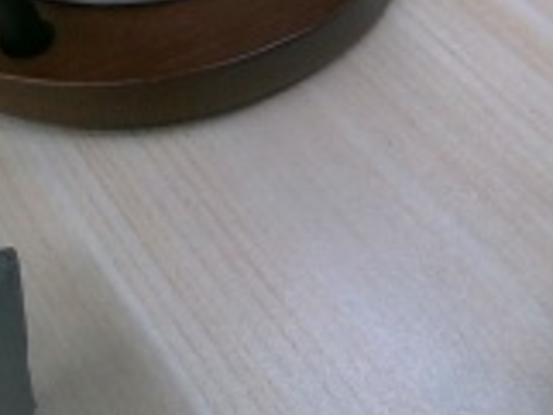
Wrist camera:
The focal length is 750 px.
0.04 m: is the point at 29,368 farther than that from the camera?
Yes.
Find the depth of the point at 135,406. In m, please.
0.099
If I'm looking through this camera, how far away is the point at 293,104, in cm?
12.6
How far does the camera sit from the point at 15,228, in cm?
11.4
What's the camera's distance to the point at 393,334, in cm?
10.5
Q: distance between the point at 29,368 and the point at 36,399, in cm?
0.4
